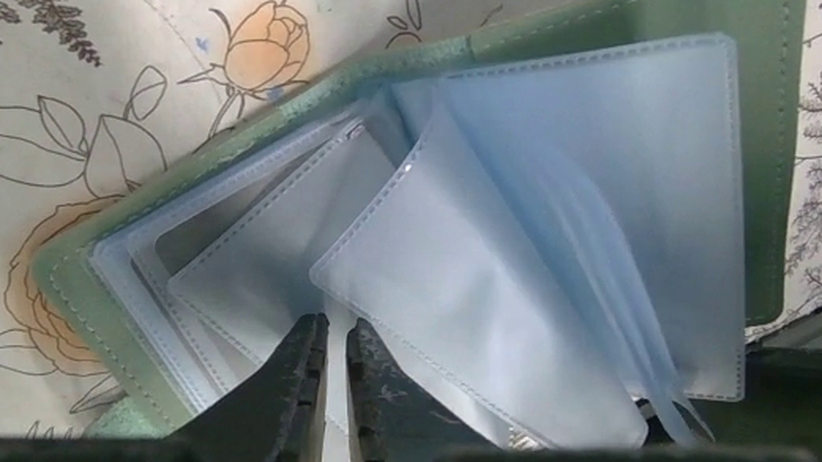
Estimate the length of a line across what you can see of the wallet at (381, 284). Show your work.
Actual size ≈ 15.5 cm
Edges: (108, 365), (791, 165)
Apparent size = sqrt((791 - 108)^2 + (365 - 165)^2) = 712 px
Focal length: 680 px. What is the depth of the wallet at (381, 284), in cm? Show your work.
Distance from the camera = focal length * actual size / apparent size = 680 * 15.5 / 712 = 14.8 cm
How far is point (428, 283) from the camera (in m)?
0.15
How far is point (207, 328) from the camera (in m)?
0.15
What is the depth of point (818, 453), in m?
0.16
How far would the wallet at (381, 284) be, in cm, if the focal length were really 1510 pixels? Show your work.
Distance from the camera = focal length * actual size / apparent size = 1510 * 15.5 / 712 = 32.9 cm
